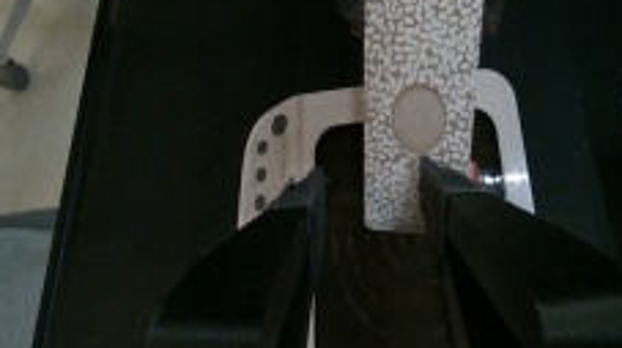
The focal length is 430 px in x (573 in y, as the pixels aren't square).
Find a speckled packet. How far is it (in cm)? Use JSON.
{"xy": [426, 58], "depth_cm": 14.4}
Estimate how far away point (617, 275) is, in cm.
7.6
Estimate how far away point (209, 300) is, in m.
0.077
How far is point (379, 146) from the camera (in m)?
0.154
